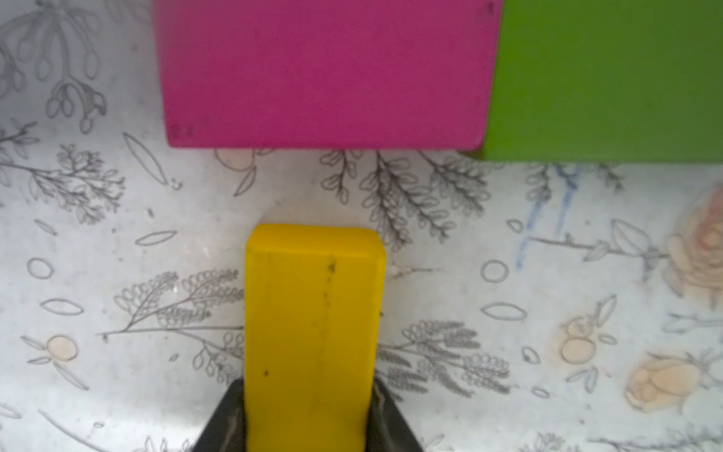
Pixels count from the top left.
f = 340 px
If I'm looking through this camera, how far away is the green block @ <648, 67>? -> 2.7 inches
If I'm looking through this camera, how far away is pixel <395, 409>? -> 3.4 inches
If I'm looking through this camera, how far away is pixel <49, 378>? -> 3.5 inches
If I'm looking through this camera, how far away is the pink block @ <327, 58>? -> 2.3 inches
